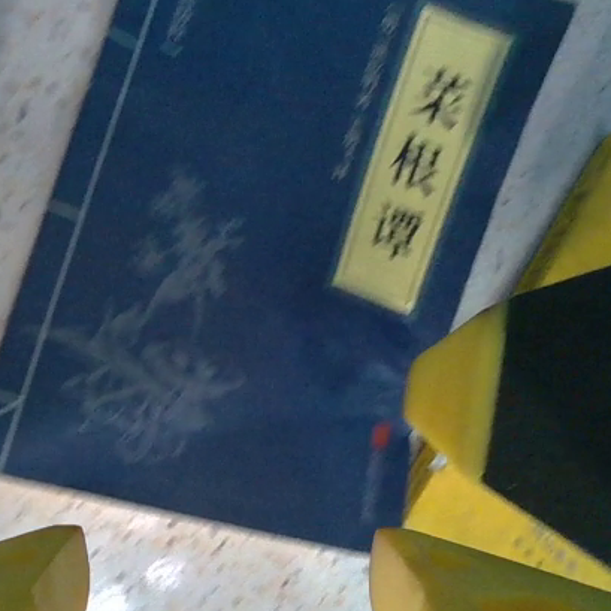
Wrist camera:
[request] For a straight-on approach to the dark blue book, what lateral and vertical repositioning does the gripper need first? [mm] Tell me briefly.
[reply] 2 millimetres right and 11 millimetres up should do it.
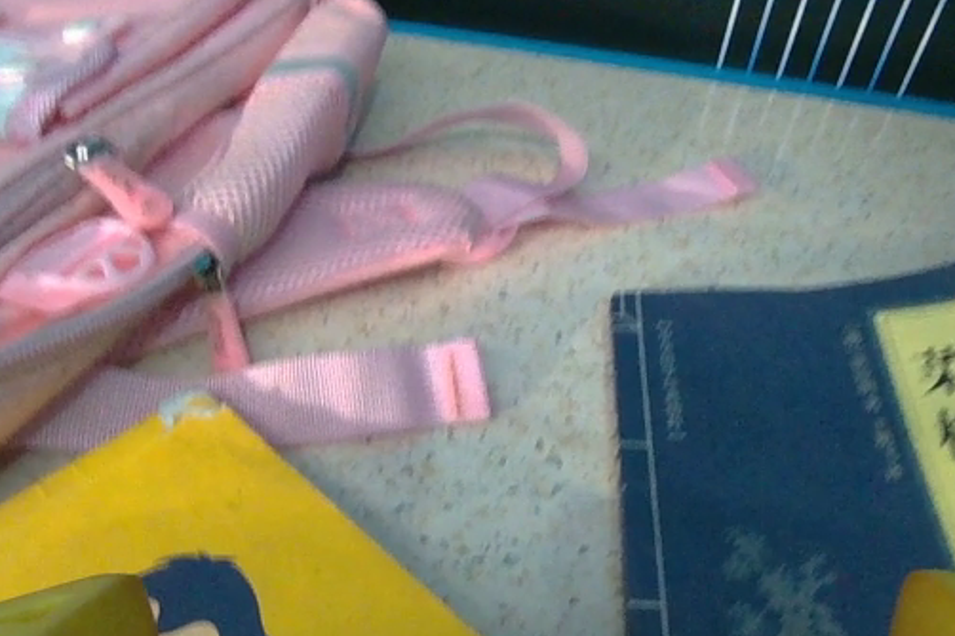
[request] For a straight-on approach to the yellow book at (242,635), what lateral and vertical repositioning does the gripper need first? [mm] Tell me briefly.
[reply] 61 millimetres left and 60 millimetres down should do it.
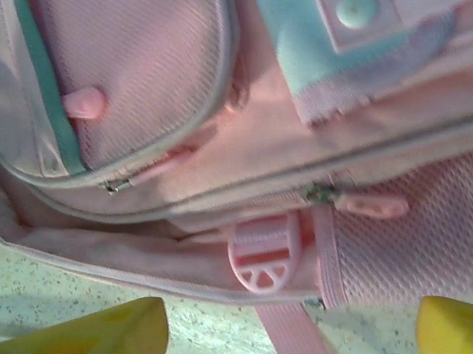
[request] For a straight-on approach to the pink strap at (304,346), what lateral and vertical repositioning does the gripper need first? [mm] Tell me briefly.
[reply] 9 millimetres right and 109 millimetres down should do it.
